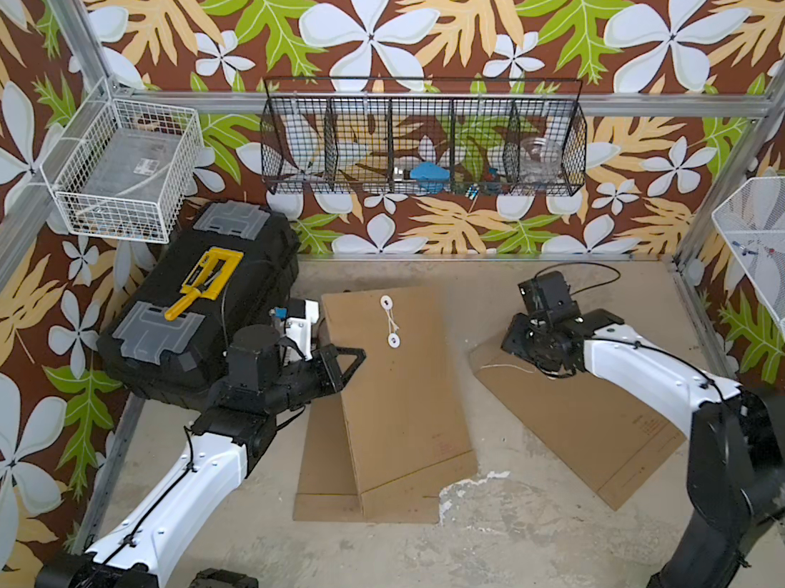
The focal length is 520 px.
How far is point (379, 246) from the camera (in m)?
1.260
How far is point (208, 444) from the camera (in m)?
0.574
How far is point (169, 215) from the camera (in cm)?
83.5
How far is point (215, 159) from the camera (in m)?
1.066
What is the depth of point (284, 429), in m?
0.734
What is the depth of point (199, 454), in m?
0.557
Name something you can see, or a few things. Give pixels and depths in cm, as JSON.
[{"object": "black yellow toolbox", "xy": [191, 337], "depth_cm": 86.6}]
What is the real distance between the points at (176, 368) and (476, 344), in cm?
56.5
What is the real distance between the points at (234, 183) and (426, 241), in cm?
44.6
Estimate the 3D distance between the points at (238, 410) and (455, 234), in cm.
71.9
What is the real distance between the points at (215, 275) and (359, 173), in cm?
37.0
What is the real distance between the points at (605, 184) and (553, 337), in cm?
56.5
